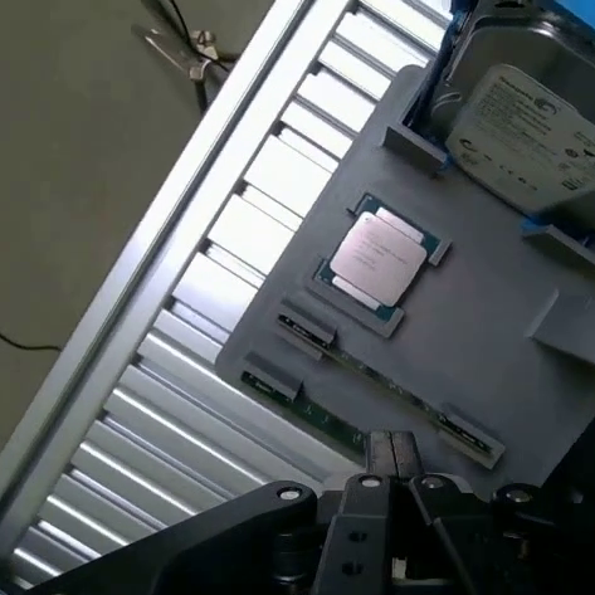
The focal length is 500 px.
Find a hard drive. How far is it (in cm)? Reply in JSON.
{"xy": [555, 126], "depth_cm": 16.9}
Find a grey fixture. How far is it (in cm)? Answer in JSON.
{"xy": [492, 341], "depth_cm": 28.2}
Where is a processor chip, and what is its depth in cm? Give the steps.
Position in the image: (376, 257)
Edge pixels: (345, 239), (412, 280)
Apparent size = √((412 − 345)² + (280 − 239)²) = 79 px
Physical size ≈ 4.2 cm
Distance from the camera = focal length × physical size / apparent size = 500 × 4.2 / 79 = 26.6 cm
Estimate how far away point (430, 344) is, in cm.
28.3
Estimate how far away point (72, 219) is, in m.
1.126
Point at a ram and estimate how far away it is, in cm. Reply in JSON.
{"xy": [384, 385], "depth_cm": 27.2}
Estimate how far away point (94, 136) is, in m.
1.110
